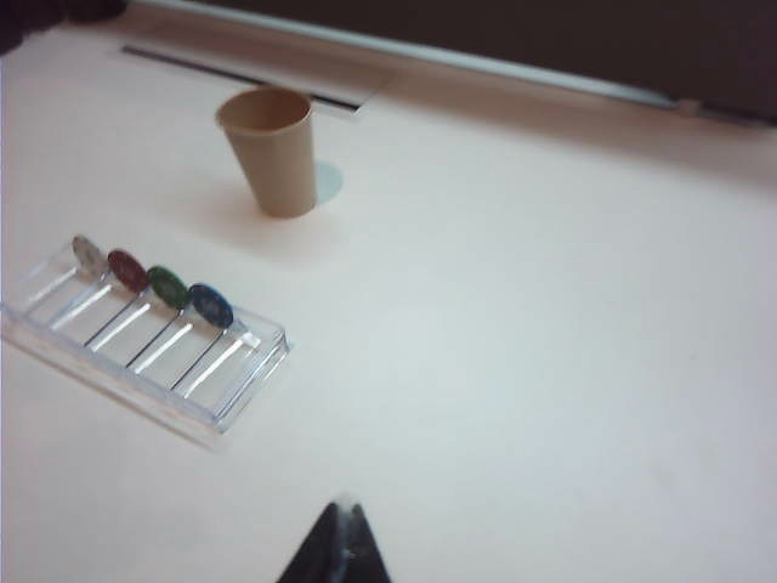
Determine whether the blue chip at [209, 305] must move left or right to become horizontally centred in the image.
right
fingertips to the right of the rack at [147, 346]? Answer yes or no.
yes
Hey, can you tell whether the gripper is left or right of the cup at [270, 151] in this picture?
right
Ignoring left and right, is the cup at [270, 151] up or down from the blue chip at [209, 305] in the picture?
up
